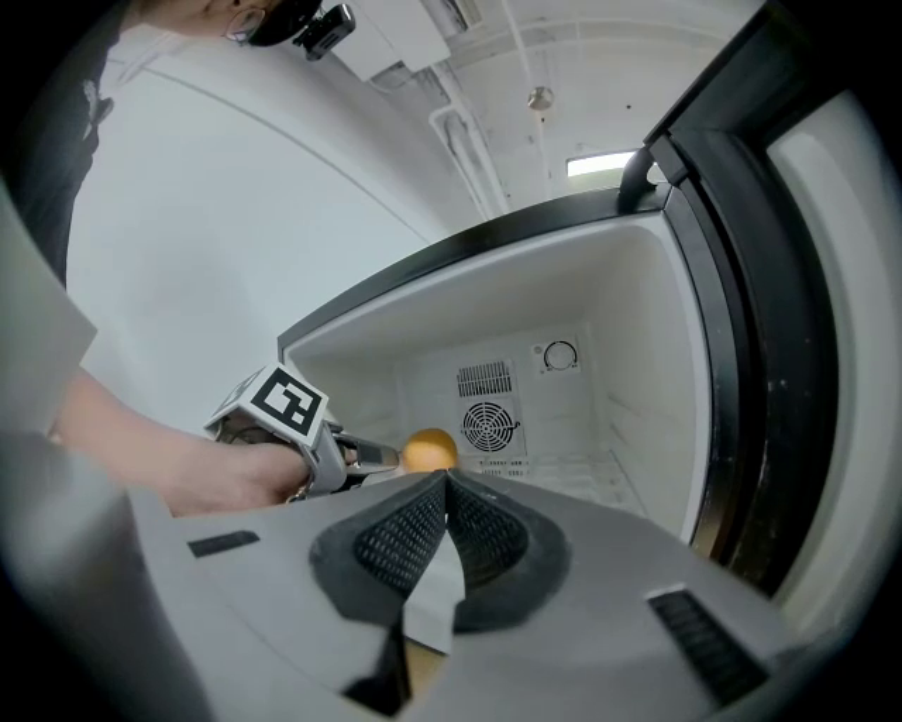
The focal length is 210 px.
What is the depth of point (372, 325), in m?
0.18
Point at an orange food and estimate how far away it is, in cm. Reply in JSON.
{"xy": [430, 450], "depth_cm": 24.6}
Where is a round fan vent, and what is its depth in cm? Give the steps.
Position in the image: (489, 427)
Edges: (470, 408), (506, 445)
Apparent span = √((506 − 470)² + (445 − 408)²) = 52 px
Actual span ≈ 8.0 cm
Depth = focal length × actual span ÷ apparent span = 210 × 8.0 ÷ 52 = 32.3 cm
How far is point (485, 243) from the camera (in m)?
0.11
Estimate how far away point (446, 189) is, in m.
1.81
